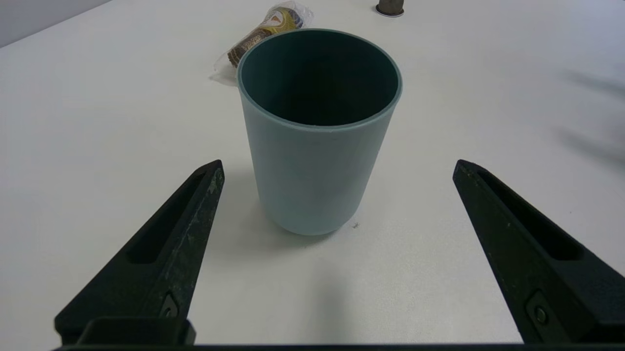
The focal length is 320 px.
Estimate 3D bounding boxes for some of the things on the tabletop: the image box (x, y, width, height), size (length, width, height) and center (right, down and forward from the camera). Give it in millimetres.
- gray-green plastic cup: [237, 29, 165, 206], [70, 69, 102], [1, -13, 177] mm

